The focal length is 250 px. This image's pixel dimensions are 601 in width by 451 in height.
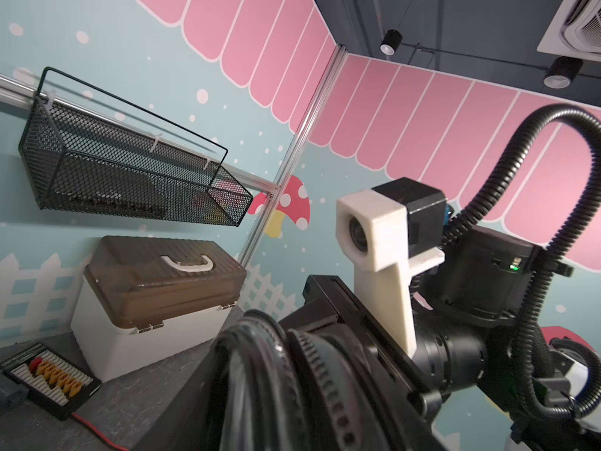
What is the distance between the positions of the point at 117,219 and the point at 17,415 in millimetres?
332

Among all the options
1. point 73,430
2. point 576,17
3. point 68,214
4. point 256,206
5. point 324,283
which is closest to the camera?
point 324,283

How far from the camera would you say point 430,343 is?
17.4 cm

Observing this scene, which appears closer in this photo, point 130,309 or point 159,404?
point 130,309

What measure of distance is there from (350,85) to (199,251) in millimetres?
707

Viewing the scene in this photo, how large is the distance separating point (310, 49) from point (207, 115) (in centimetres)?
41.2

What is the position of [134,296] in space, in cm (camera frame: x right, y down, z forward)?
(-29.8, 11.8, 44.0)

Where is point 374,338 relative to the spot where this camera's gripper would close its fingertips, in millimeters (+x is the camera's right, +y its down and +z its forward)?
(48, 14, 56)

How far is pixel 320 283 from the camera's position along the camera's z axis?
182 mm

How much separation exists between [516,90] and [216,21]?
74.5cm

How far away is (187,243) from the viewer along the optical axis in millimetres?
655

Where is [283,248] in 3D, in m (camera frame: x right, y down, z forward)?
(-0.063, 0.076, 0.928)

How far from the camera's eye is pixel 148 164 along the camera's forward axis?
51.2 cm

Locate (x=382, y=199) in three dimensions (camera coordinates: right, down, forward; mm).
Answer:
(38, -12, 121)

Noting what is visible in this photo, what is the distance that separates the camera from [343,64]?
2.891 ft

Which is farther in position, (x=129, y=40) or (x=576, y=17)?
(x=576, y=17)

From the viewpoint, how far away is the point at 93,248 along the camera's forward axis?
20.71 inches

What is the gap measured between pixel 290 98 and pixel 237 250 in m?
0.54

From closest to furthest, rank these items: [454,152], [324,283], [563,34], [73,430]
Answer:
1. [324,283]
2. [73,430]
3. [454,152]
4. [563,34]

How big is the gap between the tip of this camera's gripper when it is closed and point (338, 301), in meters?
0.08

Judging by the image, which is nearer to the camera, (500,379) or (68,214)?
(500,379)

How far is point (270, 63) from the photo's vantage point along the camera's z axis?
693 mm

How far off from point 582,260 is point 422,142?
429 mm

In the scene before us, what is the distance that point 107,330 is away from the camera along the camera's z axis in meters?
0.44

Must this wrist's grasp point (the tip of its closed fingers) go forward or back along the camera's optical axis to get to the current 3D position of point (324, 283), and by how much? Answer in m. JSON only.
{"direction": "forward", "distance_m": 0.087}

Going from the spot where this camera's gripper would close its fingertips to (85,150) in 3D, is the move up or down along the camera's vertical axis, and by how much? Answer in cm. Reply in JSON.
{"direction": "up", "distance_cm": 17.2}

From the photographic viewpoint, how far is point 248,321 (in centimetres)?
8.0
